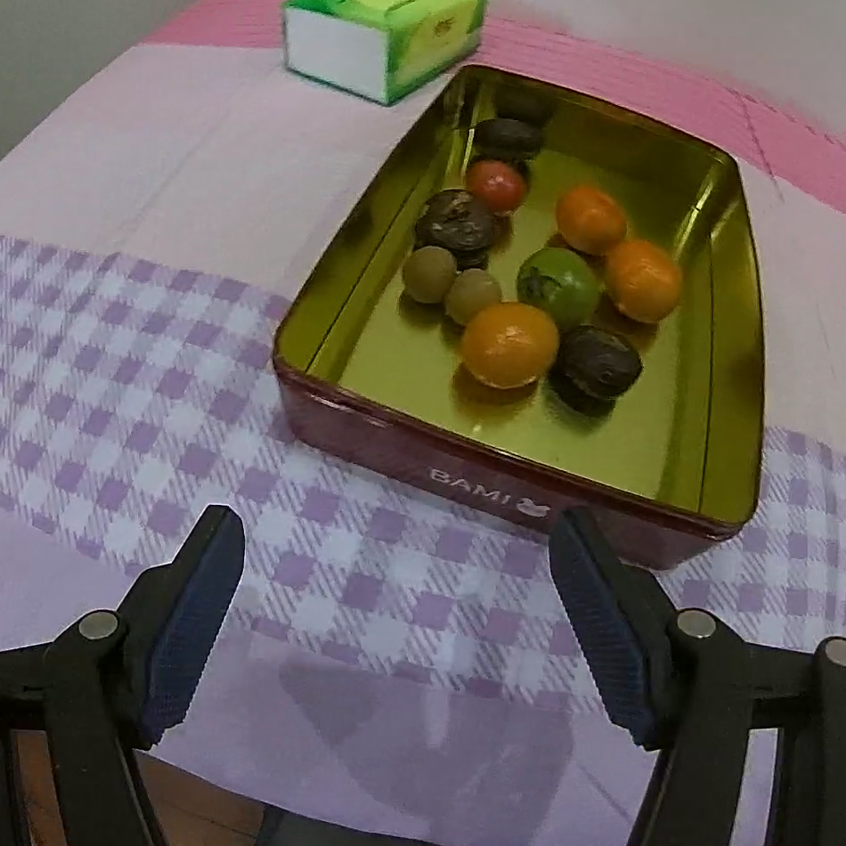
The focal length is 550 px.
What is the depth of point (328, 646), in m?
0.170
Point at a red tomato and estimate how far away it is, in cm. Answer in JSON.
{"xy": [496, 183], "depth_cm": 26.1}
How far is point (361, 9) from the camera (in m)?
0.298
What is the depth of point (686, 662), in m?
0.066
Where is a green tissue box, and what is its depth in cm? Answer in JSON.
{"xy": [372, 34], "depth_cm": 29.9}
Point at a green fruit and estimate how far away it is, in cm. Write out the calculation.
Location: (556, 279)
Endpoints: (526, 260), (594, 311)
Size in pixels = √((594 - 526)² + (311 - 260)²) = 85 px
True size ≈ 3.7 cm
Depth = focal length · true size / size in pixels = 550 · 3.7 / 85 = 23.9 cm
